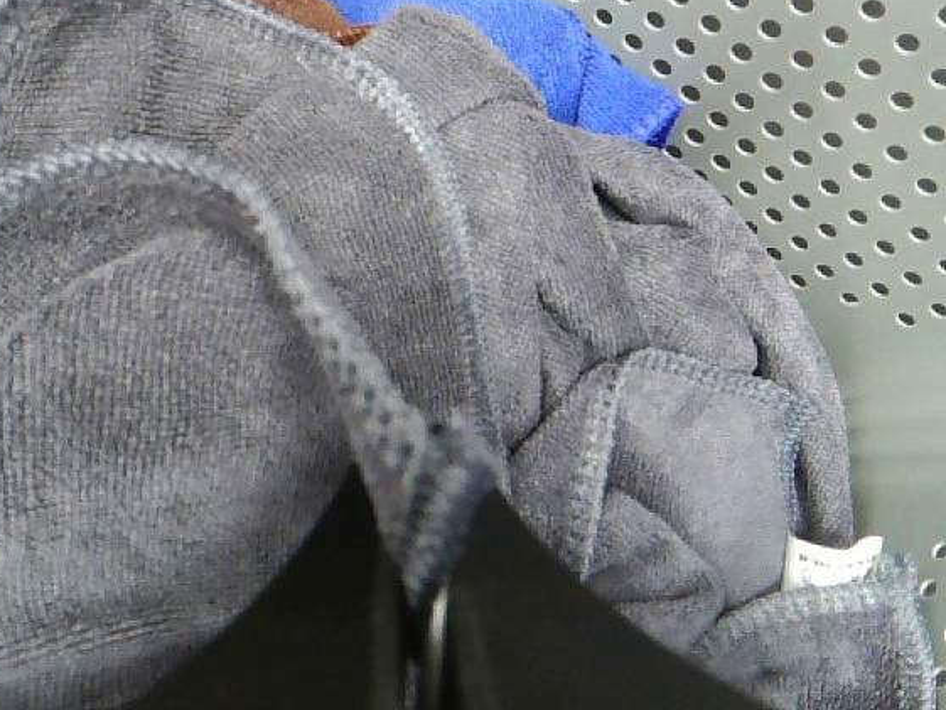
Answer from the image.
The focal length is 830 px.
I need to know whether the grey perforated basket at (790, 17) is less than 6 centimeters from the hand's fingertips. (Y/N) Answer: N
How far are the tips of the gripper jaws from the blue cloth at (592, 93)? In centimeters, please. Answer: approximately 14 centimeters
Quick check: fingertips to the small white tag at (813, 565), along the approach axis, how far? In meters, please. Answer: approximately 0.05 meters
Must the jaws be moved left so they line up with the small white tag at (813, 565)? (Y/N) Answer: N
